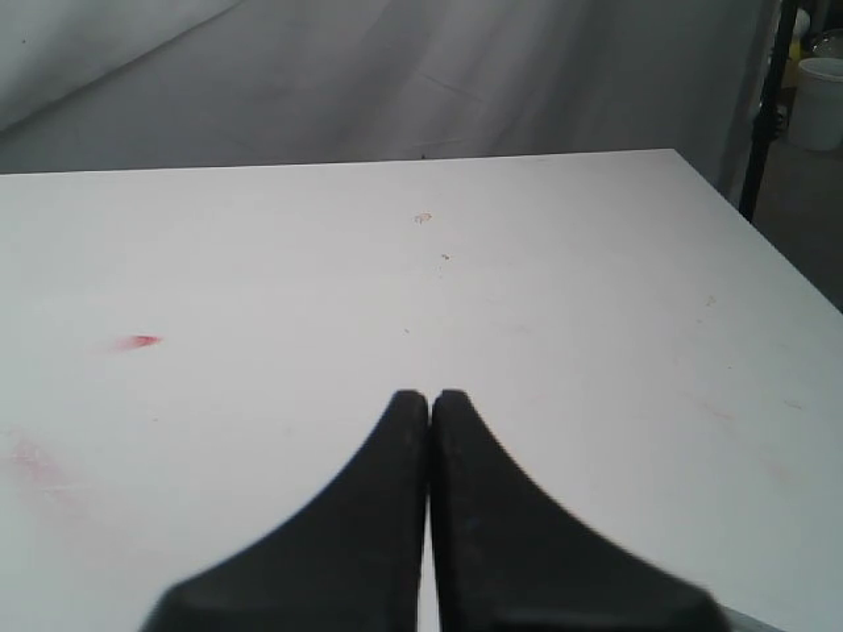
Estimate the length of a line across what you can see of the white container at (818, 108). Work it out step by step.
Real size ≈ 34.5 cm
Opposite edges: (815, 58), (815, 149)
Size in the image = 149 - 58 = 91 px
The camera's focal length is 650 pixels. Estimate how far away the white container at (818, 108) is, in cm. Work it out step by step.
Distance from the camera = focal length * real size / size in the image = 650 * 34.5 / 91 = 246.4 cm
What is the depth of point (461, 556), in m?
0.065
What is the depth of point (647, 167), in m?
0.656
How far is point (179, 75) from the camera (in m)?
0.889
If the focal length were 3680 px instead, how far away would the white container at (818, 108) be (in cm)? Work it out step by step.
Distance from the camera = focal length * real size / size in the image = 3680 * 34.5 / 91 = 1395.2 cm
